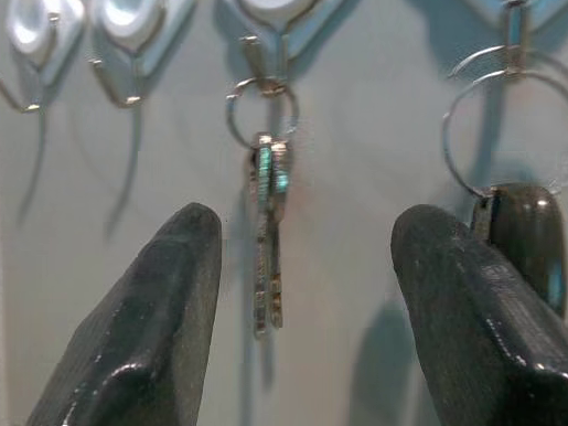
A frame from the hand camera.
The camera depth at pixel column 95, row 189 is 18.2cm.
From where the picture was taken, pixel column 304, row 91 is about 12.7cm away.
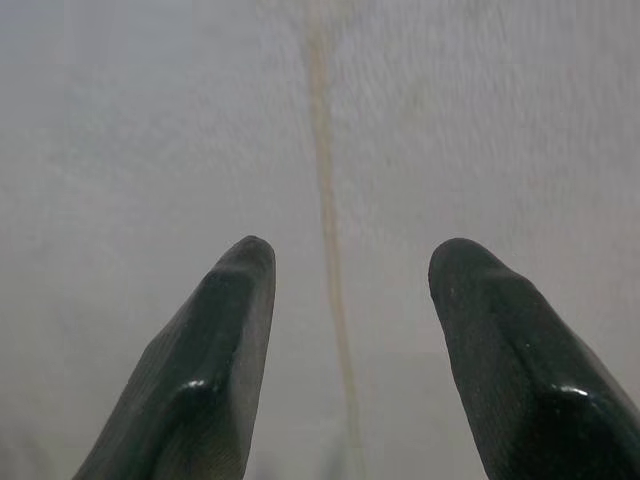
The camera depth at pixel column 227, row 36 is 16.3cm.
From where the picture was taken, pixel column 231, row 463 is about 6.6cm away.
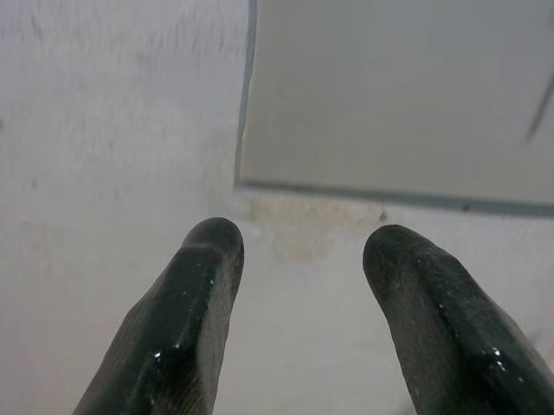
The camera depth at pixel column 125, row 161 is 18.9cm.
From where the picture was taken, pixel column 94, row 142 is about 18.3cm away.
